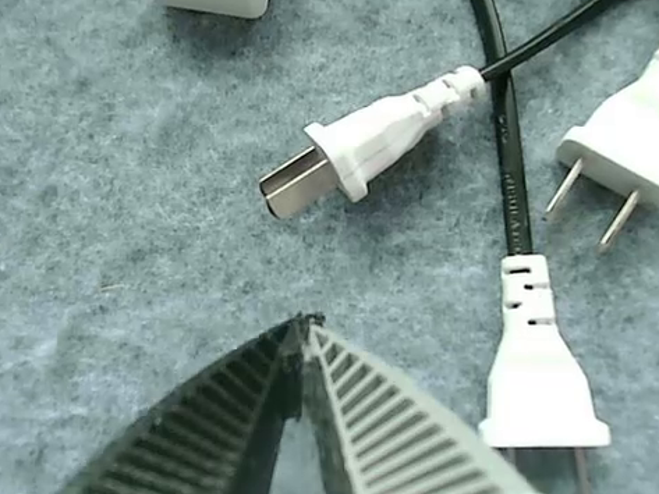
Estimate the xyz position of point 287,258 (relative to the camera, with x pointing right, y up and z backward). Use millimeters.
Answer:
(-10, -3, -147)

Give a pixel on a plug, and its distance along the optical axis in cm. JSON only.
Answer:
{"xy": [362, 148], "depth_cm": 12.8}

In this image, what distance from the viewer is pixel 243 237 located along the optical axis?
150 mm

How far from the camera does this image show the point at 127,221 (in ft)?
0.508

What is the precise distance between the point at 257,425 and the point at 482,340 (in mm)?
58

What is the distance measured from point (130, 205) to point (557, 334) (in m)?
0.103

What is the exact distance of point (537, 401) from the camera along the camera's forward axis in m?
0.123

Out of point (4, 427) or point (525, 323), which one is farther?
point (4, 427)

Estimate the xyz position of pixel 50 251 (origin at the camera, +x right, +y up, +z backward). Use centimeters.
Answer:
(-6.9, -0.1, -15.7)

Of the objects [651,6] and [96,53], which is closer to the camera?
[651,6]

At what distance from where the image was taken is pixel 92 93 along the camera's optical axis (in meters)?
0.161

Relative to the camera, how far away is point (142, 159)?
157 mm

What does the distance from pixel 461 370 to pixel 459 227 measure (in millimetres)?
32

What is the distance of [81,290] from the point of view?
0.504 ft

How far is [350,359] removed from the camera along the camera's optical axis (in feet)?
0.380

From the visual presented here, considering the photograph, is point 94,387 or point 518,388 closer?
point 518,388

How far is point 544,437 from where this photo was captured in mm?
120
